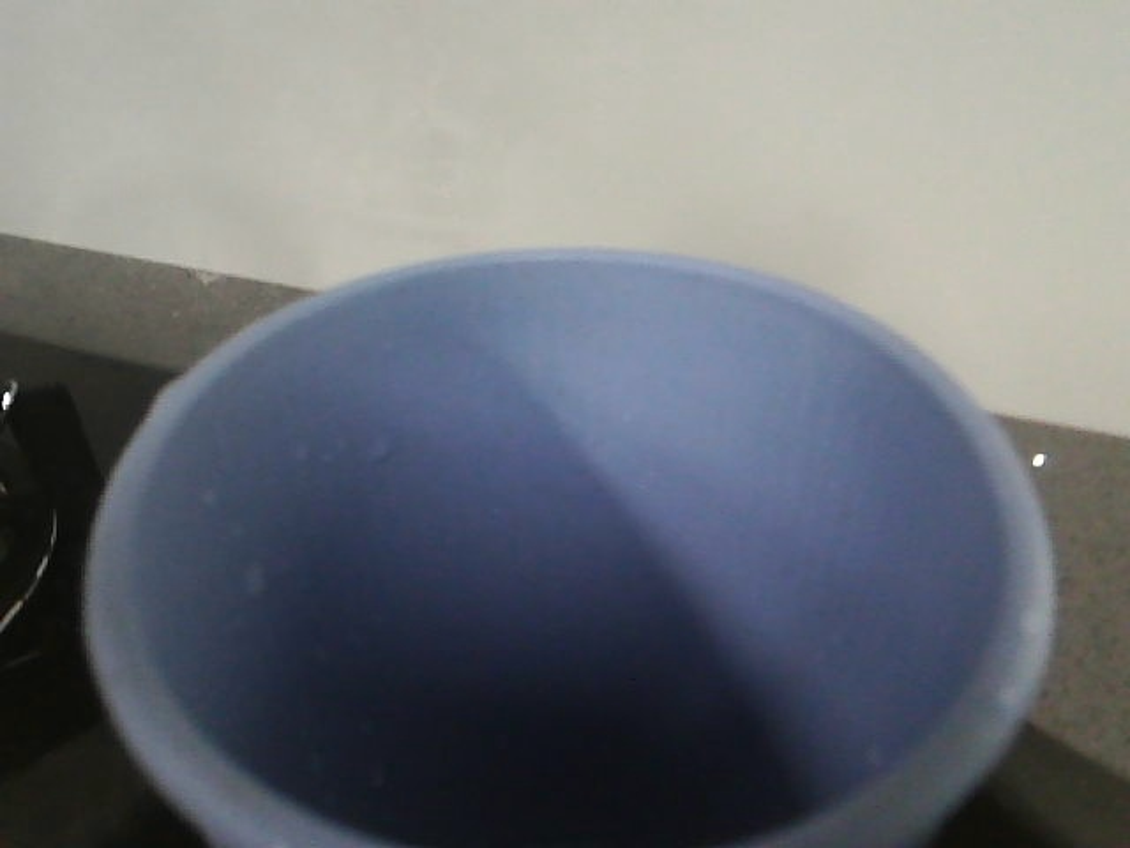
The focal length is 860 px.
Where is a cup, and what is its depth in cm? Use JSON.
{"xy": [542, 548], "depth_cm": 12.5}
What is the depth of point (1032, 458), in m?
0.353
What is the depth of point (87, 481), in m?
0.315
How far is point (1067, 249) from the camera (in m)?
0.361
